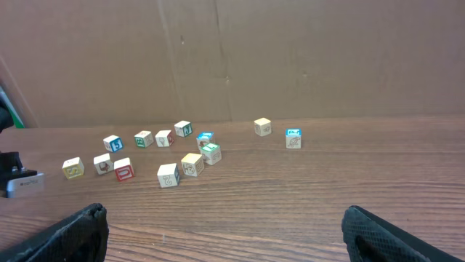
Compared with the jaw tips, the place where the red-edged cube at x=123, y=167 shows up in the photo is higher.
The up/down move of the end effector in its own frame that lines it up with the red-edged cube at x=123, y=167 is 0.183 metres down.
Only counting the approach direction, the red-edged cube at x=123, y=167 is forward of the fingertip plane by 0.310 metres.
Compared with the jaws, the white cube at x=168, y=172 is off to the left.
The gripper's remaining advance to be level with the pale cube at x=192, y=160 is 0.303 metres.
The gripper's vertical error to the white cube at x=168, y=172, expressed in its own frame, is 0.168 metres down.
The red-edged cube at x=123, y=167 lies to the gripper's left.
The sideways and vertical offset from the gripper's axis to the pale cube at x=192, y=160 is 0.072 metres to the left and 0.162 metres down.
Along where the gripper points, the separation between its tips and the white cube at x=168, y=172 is 0.274 metres.
